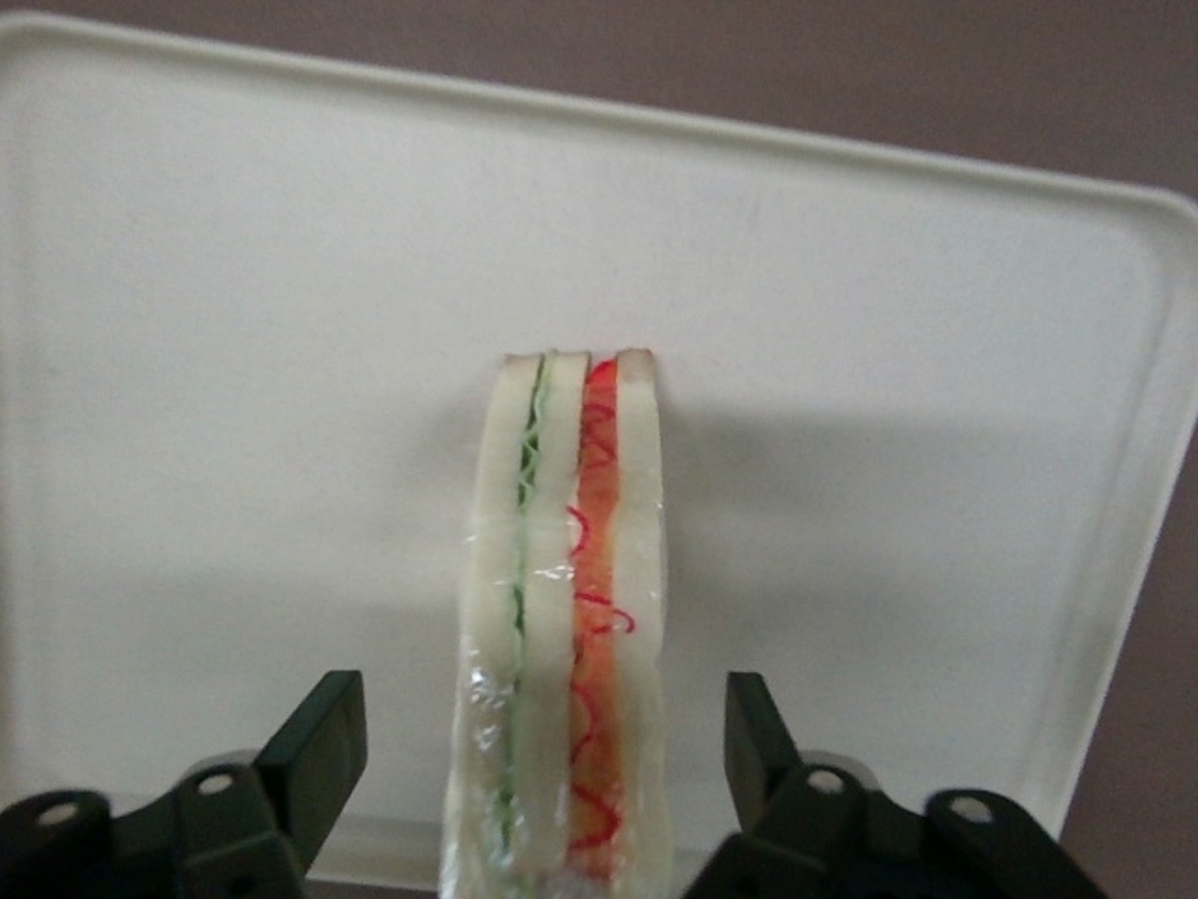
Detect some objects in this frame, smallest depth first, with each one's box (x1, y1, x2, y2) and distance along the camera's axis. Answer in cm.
- wrapped sandwich: [440, 350, 672, 899]; 15.2 cm
- white tray: [0, 17, 1198, 884]; 23.0 cm

